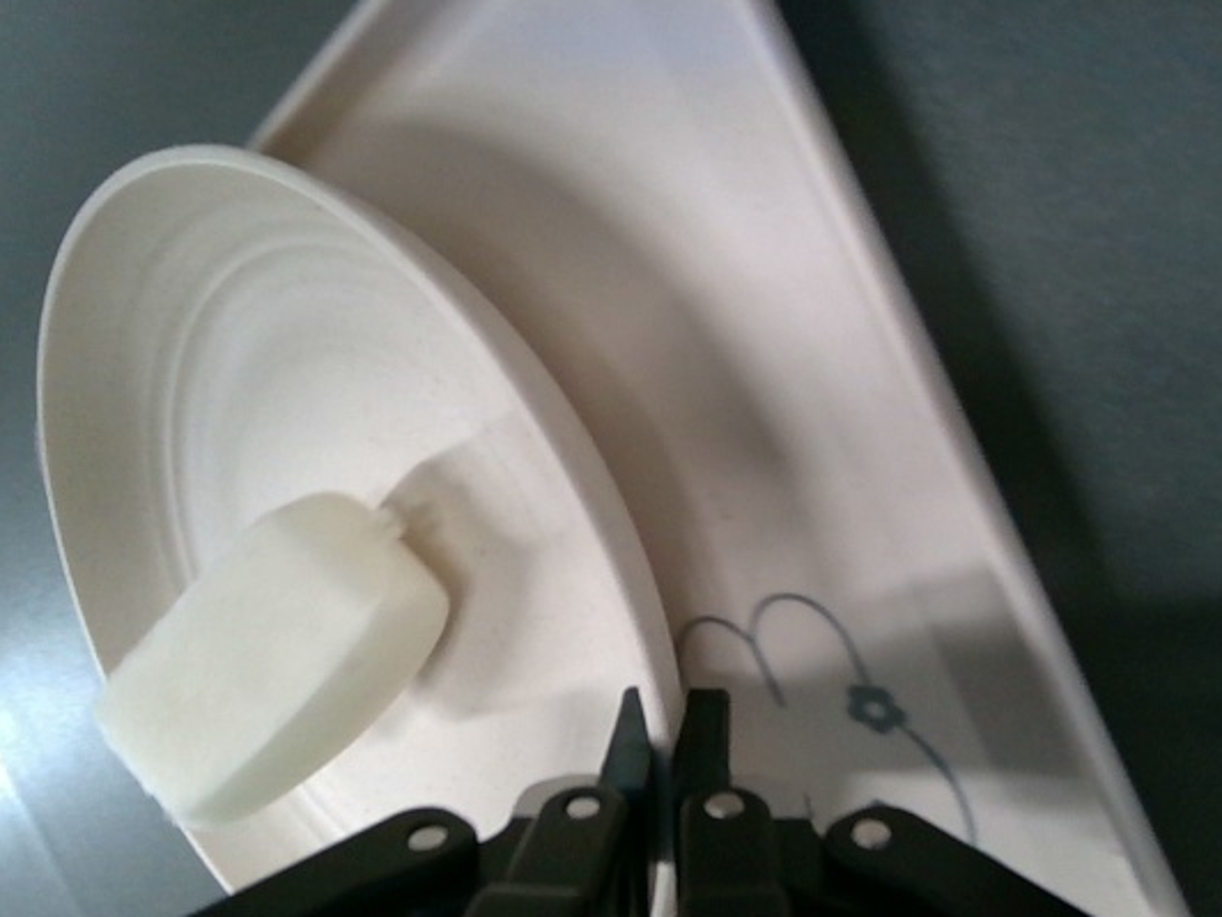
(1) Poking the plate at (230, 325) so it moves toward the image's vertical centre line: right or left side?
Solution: left
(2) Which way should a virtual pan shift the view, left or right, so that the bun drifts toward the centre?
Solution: left
